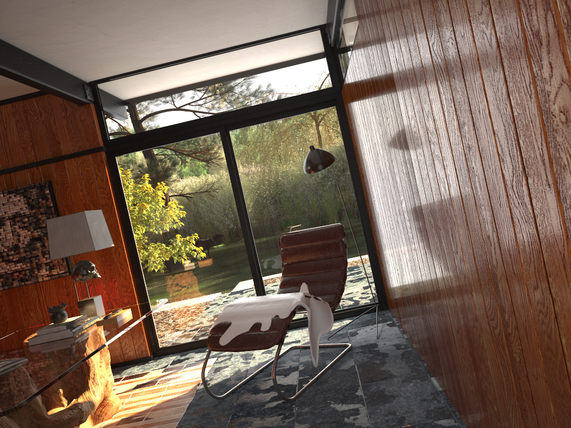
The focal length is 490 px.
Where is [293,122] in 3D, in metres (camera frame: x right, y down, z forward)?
(0.07, -0.82, 4.44)

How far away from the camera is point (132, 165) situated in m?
4.49

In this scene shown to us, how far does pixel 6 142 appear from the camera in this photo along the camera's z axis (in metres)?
4.46

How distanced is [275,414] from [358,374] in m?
0.60

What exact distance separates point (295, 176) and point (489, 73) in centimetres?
339

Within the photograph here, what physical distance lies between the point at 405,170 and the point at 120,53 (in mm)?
2741

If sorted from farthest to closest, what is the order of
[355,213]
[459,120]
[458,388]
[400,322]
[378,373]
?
[355,213]
[400,322]
[378,373]
[458,388]
[459,120]

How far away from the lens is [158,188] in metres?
4.48

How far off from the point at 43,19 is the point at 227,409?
266 cm

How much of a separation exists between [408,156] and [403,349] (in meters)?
1.66

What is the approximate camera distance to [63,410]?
2791 mm

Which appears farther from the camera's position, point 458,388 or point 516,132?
point 458,388

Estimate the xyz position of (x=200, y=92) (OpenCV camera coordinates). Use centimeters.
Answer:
(-76, -109, 443)

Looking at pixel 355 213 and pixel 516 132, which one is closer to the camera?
pixel 516 132

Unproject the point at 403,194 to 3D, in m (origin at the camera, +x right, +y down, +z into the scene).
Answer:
(0.58, -0.09, 2.43)

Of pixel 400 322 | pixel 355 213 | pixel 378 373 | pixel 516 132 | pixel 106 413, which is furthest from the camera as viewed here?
pixel 355 213

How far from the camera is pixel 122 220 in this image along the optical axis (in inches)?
177

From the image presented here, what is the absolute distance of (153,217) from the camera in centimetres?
449

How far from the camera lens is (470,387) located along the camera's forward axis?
6.32 ft

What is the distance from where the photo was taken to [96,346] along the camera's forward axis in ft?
8.07

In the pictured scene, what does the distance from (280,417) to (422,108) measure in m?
1.83

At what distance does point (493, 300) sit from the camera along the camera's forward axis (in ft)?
4.61

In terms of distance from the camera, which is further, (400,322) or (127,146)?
(127,146)
